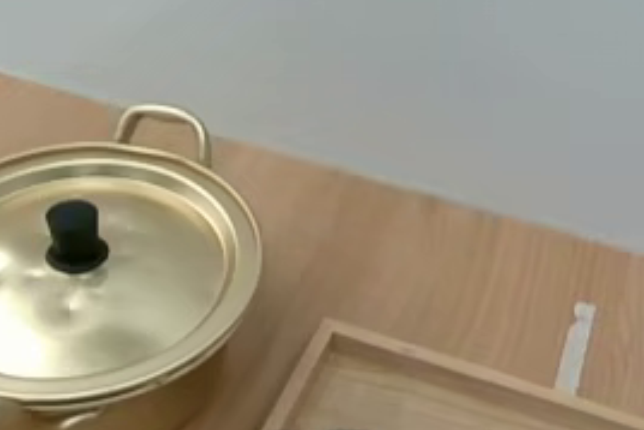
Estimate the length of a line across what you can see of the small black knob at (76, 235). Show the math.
True size ≈ 3.3 cm
Opposite edges: (76, 200), (76, 272)
Apparent size = 272 − 200 = 72 px
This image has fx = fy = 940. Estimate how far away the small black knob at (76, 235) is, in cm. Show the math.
Depth = focal length × true size / apparent size = 940 × 3.3 / 72 = 43.1 cm
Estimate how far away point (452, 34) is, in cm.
53.1
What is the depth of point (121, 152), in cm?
48.9
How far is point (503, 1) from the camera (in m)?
0.509
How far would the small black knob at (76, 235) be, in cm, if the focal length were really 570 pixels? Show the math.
Depth = focal length × true size / apparent size = 570 × 3.3 / 72 = 26.1 cm
